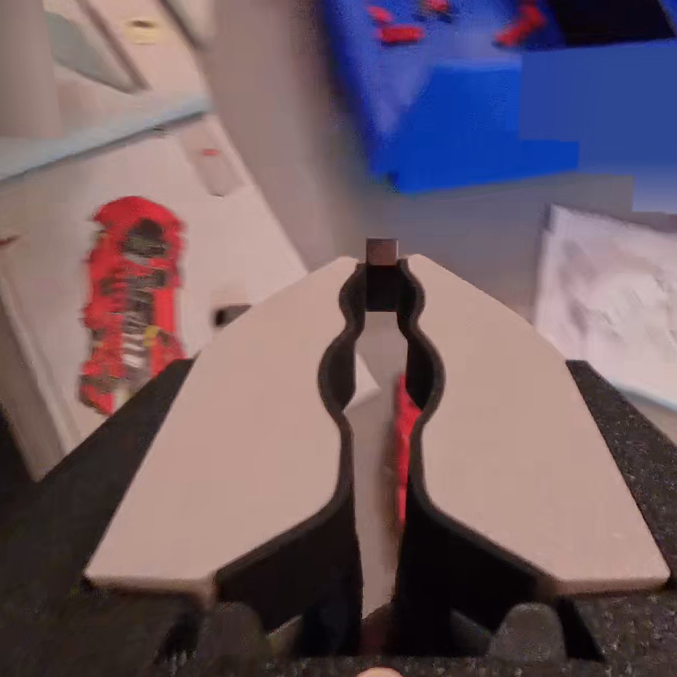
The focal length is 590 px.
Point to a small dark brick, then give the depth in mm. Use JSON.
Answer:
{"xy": [382, 258], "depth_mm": 132}

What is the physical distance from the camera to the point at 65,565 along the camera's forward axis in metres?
0.070

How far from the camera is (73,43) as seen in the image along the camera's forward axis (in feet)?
0.517

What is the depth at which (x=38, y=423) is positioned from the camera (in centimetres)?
26.2

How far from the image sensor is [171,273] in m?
0.287

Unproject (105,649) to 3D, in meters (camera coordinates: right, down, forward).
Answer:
(-0.022, 0.030, 0.062)

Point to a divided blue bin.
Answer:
(638,72)

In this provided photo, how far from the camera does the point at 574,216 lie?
30.7 centimetres

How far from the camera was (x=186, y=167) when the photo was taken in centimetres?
30.8

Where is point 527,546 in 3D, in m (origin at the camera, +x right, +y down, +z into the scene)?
(0.022, 0.023, 0.067)

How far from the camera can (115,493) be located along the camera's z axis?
3.03 inches

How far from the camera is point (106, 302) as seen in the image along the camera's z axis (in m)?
0.281
